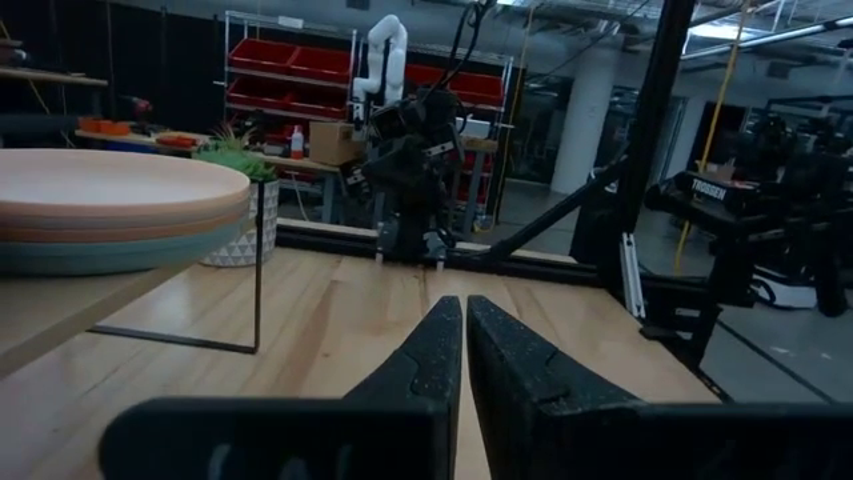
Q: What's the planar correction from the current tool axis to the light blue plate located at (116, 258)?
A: left 7.2 in; down 1.3 in
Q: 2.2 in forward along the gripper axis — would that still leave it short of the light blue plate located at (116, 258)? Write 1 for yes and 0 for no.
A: 1
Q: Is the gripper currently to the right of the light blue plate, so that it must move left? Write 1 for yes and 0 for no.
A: 1
